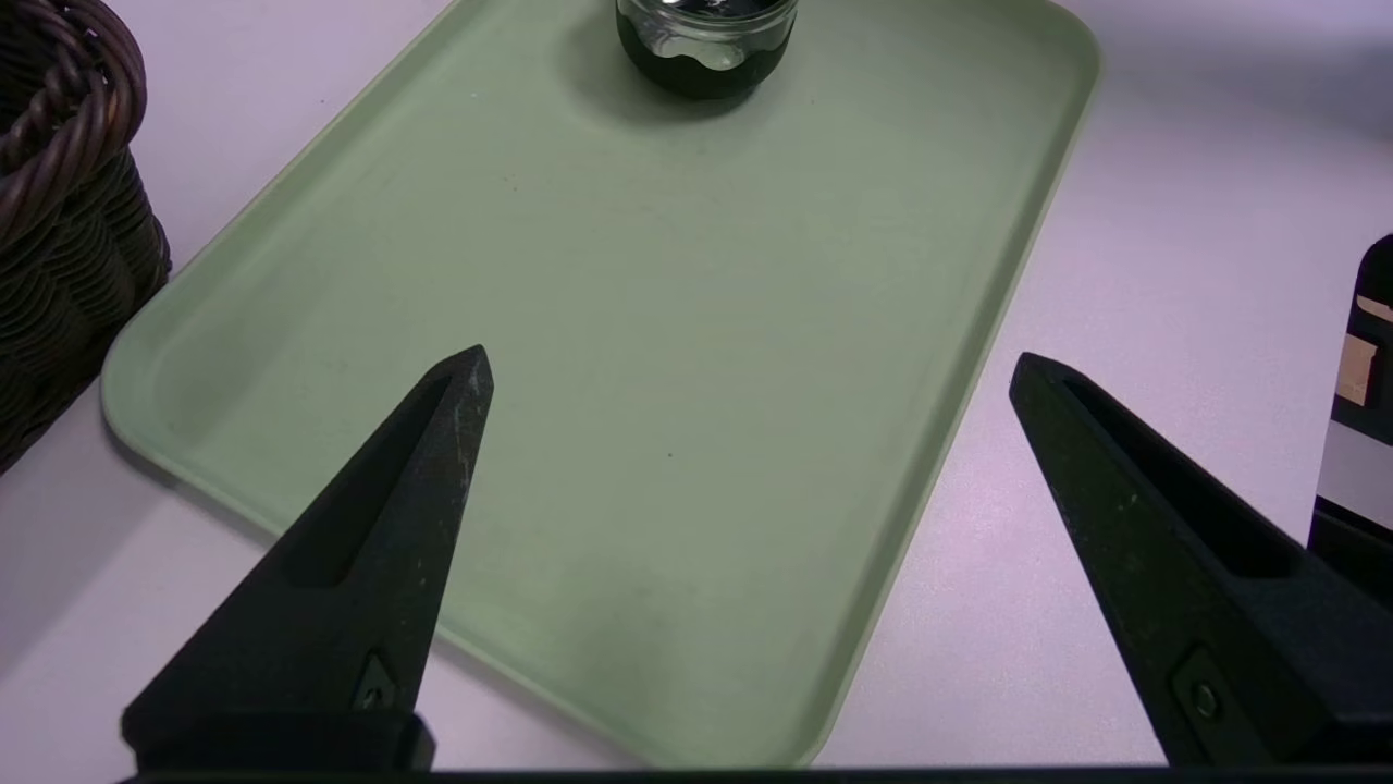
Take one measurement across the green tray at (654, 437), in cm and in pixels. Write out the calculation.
Actual size ≈ 27.2 cm
Edge pixels: (304, 151), (956, 427)
Size in pixels = √((956 − 304)² + (427 − 151)²) = 708 px
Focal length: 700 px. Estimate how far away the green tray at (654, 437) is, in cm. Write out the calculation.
Distance = focal length × actual size / size in pixels = 700 × 27.2 / 708 = 26.9 cm
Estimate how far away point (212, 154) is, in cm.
28.0
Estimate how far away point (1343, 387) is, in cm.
41.3
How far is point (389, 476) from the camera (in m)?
0.090
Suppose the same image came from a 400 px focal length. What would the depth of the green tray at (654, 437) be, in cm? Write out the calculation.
Distance = focal length × actual size / size in pixels = 400 × 27.2 / 708 = 15.4 cm
